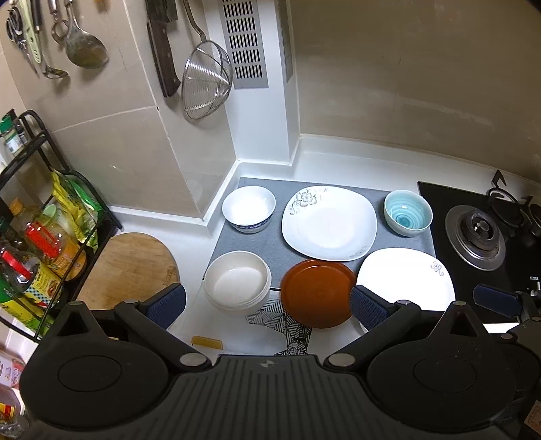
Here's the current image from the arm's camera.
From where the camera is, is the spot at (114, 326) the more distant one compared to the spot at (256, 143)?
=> no
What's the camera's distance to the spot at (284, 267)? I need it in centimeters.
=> 50.6
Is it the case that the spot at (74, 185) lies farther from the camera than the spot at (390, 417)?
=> yes
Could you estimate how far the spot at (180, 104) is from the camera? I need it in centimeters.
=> 38.3
